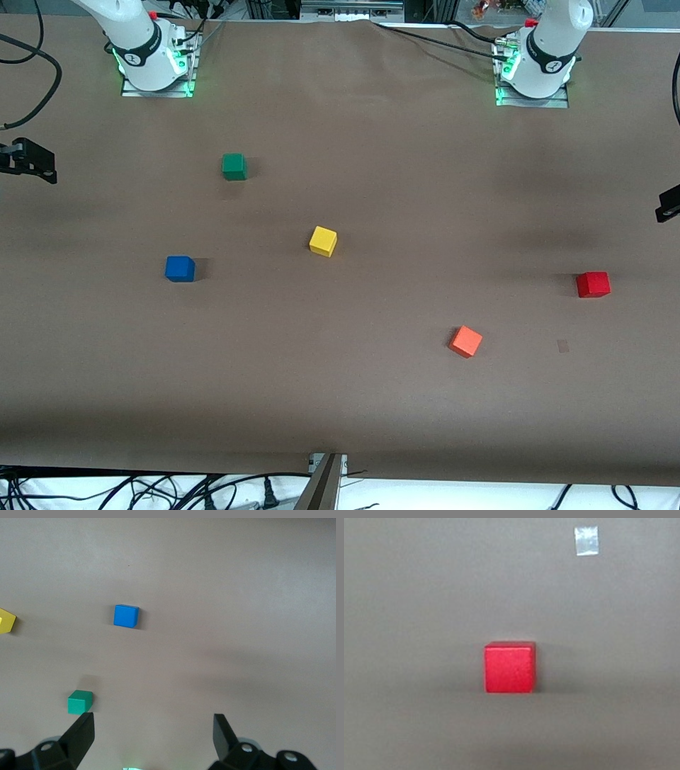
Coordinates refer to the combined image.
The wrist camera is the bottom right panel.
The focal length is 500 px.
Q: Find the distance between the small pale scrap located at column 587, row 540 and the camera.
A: About 541 millimeters.
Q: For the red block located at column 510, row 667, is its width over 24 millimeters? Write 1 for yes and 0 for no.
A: 1
